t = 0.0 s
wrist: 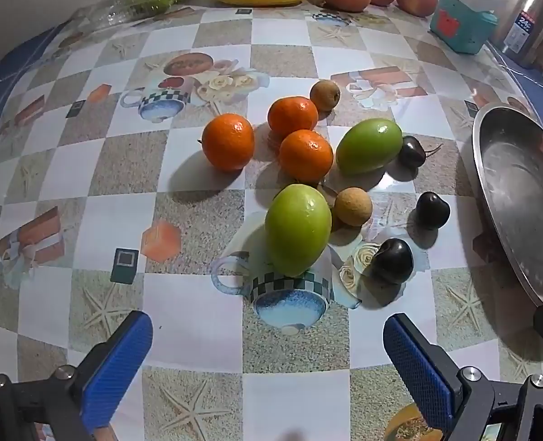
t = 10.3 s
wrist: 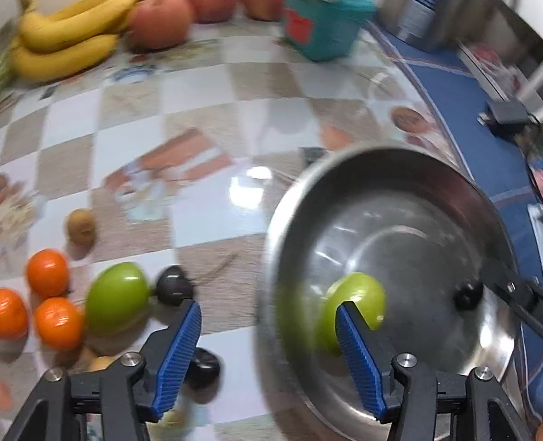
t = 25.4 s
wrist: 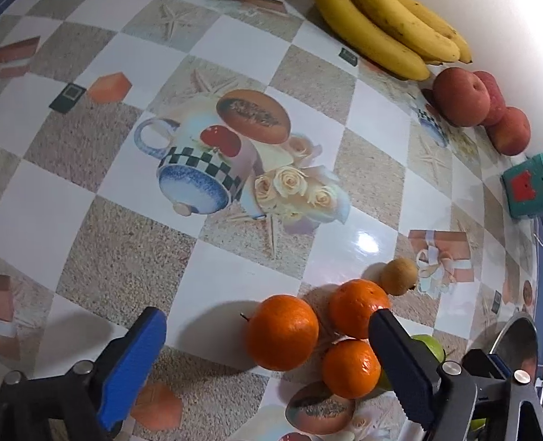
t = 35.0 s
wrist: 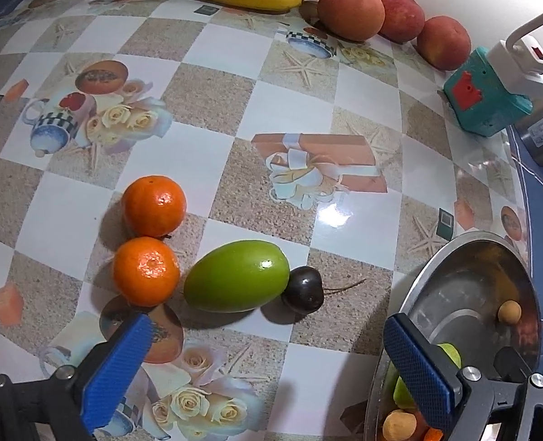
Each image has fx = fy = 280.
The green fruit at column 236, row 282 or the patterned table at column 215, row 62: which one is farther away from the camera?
The patterned table.

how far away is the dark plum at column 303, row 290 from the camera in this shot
14.9 centimeters.

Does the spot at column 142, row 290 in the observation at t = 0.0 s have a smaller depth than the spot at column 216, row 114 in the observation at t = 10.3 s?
Yes.

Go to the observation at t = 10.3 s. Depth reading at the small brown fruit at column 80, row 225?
15.9 centimeters.

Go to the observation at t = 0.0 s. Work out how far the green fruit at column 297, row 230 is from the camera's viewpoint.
15.2 centimeters.

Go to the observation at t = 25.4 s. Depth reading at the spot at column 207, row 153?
16.5 centimeters.

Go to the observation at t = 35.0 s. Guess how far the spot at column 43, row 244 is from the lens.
14.1 centimeters.

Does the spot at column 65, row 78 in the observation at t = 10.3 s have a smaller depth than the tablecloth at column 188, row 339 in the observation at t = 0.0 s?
No.

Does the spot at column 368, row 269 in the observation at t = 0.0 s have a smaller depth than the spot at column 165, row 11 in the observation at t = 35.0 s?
Yes.

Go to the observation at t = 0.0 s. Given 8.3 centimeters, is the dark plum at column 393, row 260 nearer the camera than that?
No.

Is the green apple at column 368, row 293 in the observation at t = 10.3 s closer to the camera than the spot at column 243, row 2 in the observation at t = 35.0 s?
Yes.

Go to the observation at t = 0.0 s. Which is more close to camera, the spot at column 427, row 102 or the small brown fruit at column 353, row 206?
The small brown fruit at column 353, row 206.

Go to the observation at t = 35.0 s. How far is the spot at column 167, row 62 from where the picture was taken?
19.8 centimeters.

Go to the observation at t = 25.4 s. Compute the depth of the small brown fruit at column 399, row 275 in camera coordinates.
16.8 centimeters.

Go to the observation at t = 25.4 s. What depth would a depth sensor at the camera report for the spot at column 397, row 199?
20.9 centimeters.

